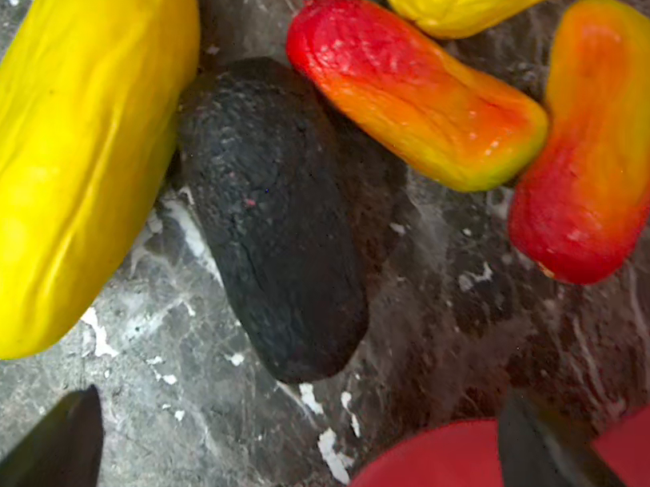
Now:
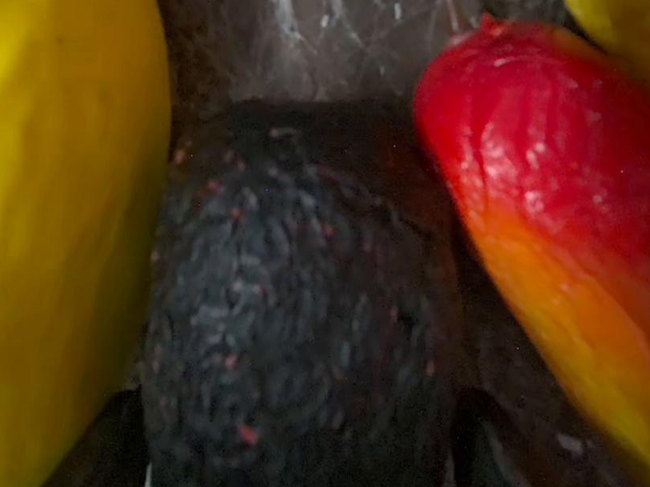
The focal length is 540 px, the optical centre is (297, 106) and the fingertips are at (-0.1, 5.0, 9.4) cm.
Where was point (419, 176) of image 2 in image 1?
[289, 72]
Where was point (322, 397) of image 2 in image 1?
[276, 173]
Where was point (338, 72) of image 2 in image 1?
[254, 27]
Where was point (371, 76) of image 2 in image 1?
[273, 28]
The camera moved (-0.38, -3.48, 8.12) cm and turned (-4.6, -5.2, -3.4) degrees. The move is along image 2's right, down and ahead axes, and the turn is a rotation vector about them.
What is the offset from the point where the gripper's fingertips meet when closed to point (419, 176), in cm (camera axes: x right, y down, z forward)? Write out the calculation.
Same point in image 1: (289, 72)
Lens distortion: small
With the camera's turn undone = (289, 72) rotated by (4.6, 5.2, 3.4) degrees = (342, 29)
Shift in y = 29 - 176 = -147 px
Pixels from centre = 29 - 106 = -77 px
Depth = (focal length * move down - pixels from centre * move ahead) / shift = (540 * (-3.48) - (-77) * 8.12) / (-147) = (-1879.2 - (-625.24)) / (-147) = -1253.96 / (-147) = 8.5 cm
Right of the camera = (x - centre x) * depth / focal length = (419 - 297) * 8.5 / 540 = 1.9 cm
Down from the camera = (y - centre y) * depth / focal length = (176 - 106) * 8.5 / 540 = 1.1 cm
From the fingertips = (right, down, depth) - fingertips = (1.9, 1.1, 8.5) - (-0.1, 5.0, 9.4) = (2.0, -3.9, -0.9) cm
Between the fingers? no
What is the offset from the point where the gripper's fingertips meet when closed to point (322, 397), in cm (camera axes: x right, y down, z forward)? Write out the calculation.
Same point in image 1: (276, 173)
Lens distortion: small
With the camera's turn undone = (276, 173) rotated by (4.6, 5.2, 3.4) degrees = (322, 129)
Shift in y = 129 - 397 = -268 px
Pixels from centre = 129 - 106 = 23 px
Depth = (focal length * move down - pixels from centre * move ahead) / shift = (540 * (-3.48) - 23 * 8.12) / (-268) = (-1879.2 - 186.76) / (-268) = -2065.96 / (-268) = 7.7 cm
Right of the camera ≈ 0.4 cm
Down from the camera ≈ 3.9 cm
From the fingertips = (right, down, depth) - fingertips = (0.4, 3.9, 7.7) - (-0.1, 5.0, 9.4) = (0.5, -1.1, -1.7) cm
Between the fingers? maybe
